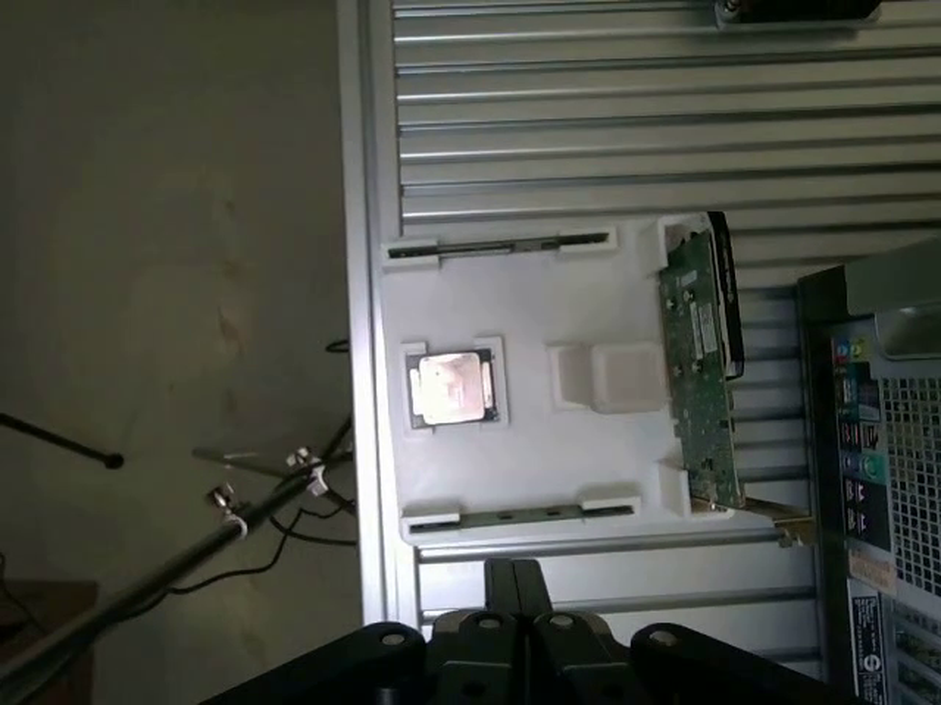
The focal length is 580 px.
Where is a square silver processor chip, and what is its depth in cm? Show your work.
Location: (449, 385)
Edge pixels: (409, 392), (492, 385)
Size in pixels = √((492 − 409)² + (392 − 385)²) = 83 px
Physical size ≈ 5.1 cm
Depth = focal length × physical size / size in pixels = 580 × 5.1 / 83 = 35.6 cm
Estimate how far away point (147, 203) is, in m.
1.258
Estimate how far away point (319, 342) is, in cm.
122.3
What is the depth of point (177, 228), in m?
1.252
